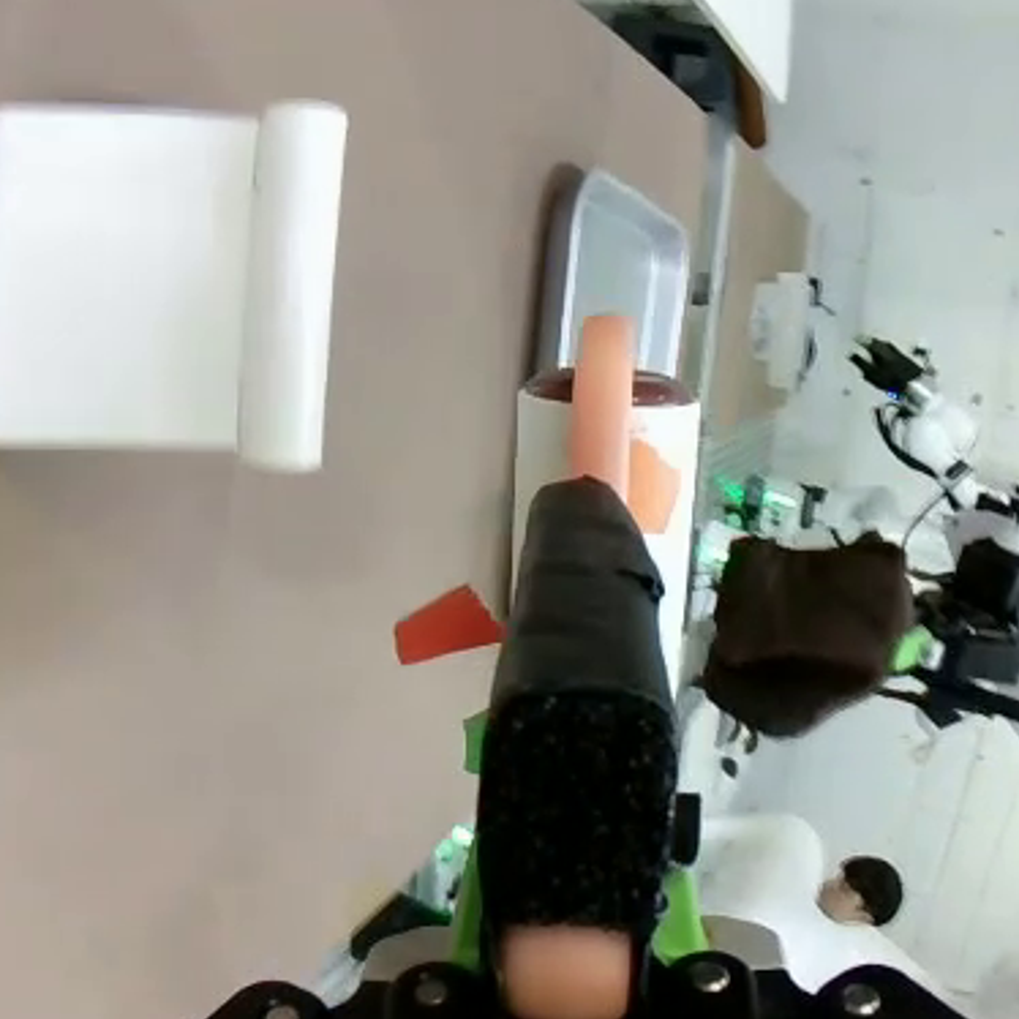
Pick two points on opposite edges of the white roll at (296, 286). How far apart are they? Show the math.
True size ≈ 2.5 cm
Edges: (248, 283), (330, 289)
Size in pixels = √((330 − 248)² + (289 − 283)²) = 82 px
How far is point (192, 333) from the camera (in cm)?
29.0
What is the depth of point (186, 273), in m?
0.28
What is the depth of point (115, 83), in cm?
29.7
